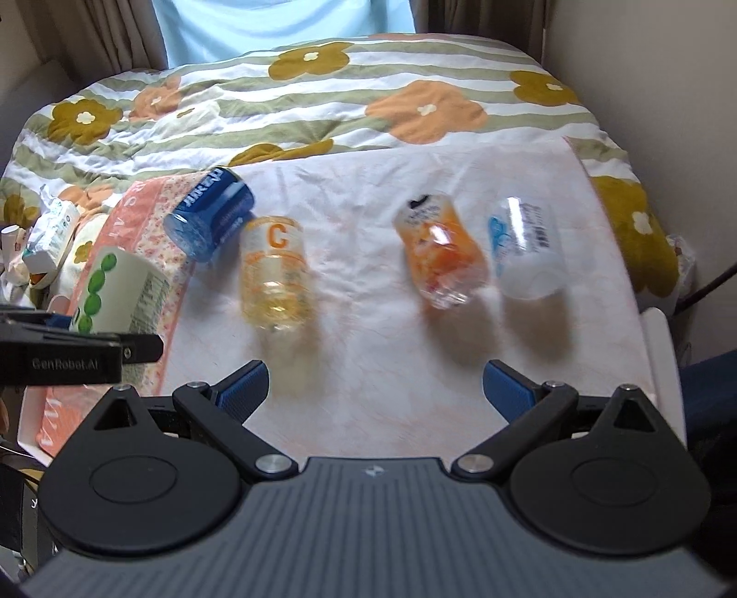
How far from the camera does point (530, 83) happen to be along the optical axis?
2.583ft

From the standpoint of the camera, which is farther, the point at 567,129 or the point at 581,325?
the point at 567,129

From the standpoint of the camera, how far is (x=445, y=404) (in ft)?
0.806

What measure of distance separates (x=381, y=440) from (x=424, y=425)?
0.034 meters

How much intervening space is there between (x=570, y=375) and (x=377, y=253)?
205mm

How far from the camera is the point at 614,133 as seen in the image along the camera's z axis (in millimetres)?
782

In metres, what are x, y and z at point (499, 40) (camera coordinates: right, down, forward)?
(0.519, -0.991, 1.076)

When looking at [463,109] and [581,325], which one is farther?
[463,109]

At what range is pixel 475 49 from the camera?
91.4 cm

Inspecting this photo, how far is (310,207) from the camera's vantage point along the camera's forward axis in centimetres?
35.4

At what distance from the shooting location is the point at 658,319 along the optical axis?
0.227 m

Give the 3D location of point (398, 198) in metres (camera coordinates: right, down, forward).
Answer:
(0.027, -0.089, 0.352)

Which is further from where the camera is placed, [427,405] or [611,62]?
[611,62]

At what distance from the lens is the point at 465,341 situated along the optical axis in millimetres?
269

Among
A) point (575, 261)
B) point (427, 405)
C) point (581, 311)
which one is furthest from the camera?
point (575, 261)

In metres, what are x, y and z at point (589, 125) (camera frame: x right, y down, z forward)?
(0.506, -0.368, 0.622)

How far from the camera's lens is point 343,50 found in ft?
2.955

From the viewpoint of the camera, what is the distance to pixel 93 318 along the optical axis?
150 millimetres

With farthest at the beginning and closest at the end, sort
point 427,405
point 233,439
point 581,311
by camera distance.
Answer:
1. point 581,311
2. point 427,405
3. point 233,439

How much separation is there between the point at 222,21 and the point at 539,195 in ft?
5.030

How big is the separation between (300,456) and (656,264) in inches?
22.81

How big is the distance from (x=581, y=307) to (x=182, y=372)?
368 mm

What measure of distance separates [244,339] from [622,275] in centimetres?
36.6
